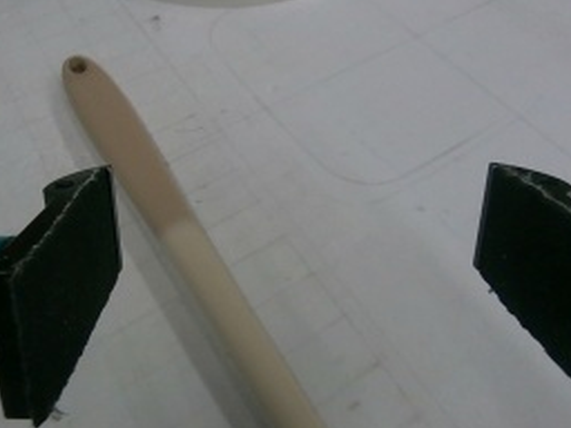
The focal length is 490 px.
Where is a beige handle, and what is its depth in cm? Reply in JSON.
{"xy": [121, 137], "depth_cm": 20.9}
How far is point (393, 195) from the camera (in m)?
0.21
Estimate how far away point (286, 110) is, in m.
0.24
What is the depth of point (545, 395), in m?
0.16
